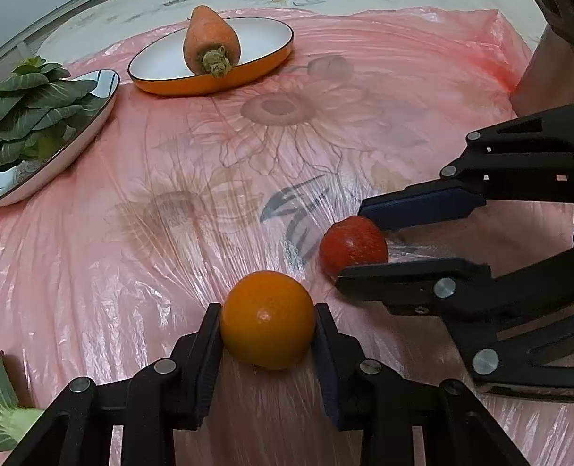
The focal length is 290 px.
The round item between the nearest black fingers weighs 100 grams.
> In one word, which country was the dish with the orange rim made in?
Unknown
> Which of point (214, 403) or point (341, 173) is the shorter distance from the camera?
Between point (214, 403) and point (341, 173), the one more in the foreground is point (214, 403).
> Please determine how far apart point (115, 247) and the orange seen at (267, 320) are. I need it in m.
Taking depth into account, point (115, 247) and the orange seen at (267, 320) are 0.091 m apart.
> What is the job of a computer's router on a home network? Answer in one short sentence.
It passes data between the home's devices and the internet.
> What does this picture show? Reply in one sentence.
Black gripper fingers are around a round orange fruit over a wrinkled pink surface, with a red fruit by another black gripper on the right and dishes holding a brown pear-like item and green leaves behind.
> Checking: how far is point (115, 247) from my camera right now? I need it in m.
Point (115, 247) is at a depth of 0.129 m.
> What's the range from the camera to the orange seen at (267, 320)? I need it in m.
From the lens, the orange seen at (267, 320) is about 0.093 m away.
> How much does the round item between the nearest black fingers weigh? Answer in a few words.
100 grams
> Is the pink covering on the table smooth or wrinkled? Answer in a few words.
It is wrinkled.
